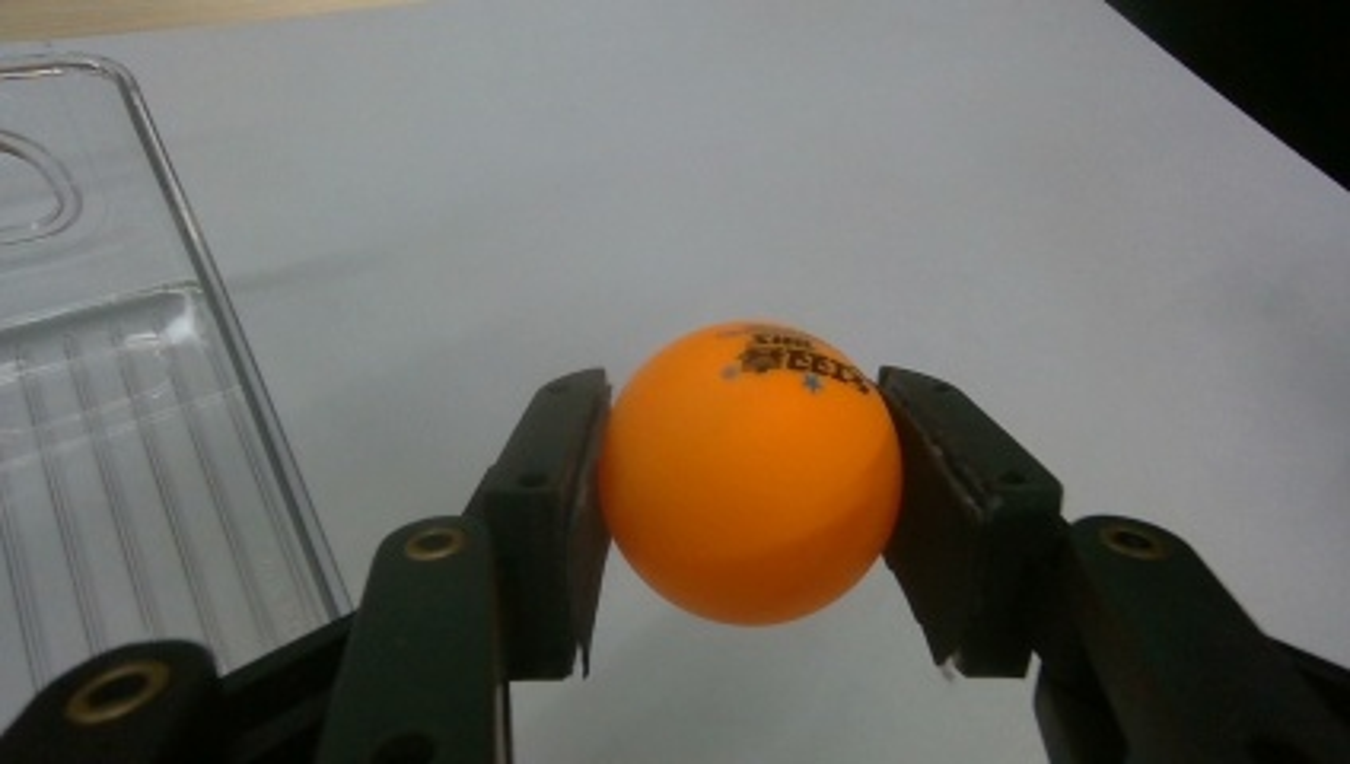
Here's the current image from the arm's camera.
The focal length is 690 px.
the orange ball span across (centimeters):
3.3
